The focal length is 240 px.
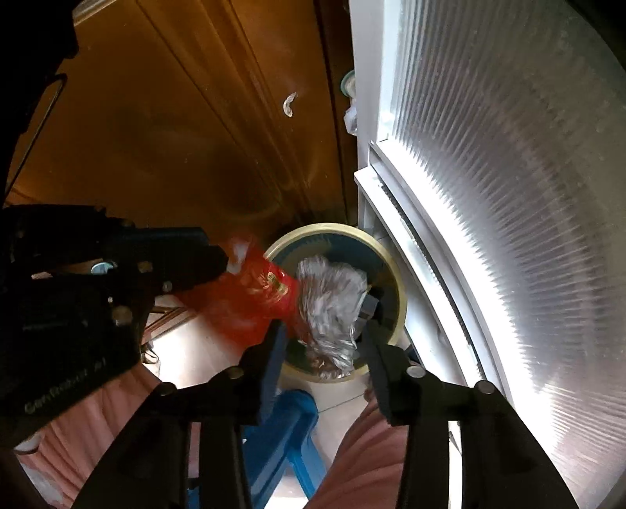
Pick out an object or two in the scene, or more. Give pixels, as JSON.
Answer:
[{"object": "crumpled clear plastic bag", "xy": [333, 309]}]

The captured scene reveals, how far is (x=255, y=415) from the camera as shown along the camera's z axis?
0.201ft

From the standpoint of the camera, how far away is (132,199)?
0.541ft

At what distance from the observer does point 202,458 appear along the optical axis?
41 mm

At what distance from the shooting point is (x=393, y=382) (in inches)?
2.87

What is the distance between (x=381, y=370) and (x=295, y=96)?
201 millimetres

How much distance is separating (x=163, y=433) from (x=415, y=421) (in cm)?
7.3

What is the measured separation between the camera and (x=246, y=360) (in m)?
0.086

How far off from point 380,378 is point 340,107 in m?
0.222

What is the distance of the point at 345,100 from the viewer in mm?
183

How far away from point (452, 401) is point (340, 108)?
0.773ft

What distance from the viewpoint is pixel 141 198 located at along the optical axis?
0.172 m

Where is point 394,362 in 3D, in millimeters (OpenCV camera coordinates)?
(28, 35, 83)

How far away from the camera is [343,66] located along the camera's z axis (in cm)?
14.5

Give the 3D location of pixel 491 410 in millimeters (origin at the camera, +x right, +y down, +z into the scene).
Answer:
(52, 43, 49)
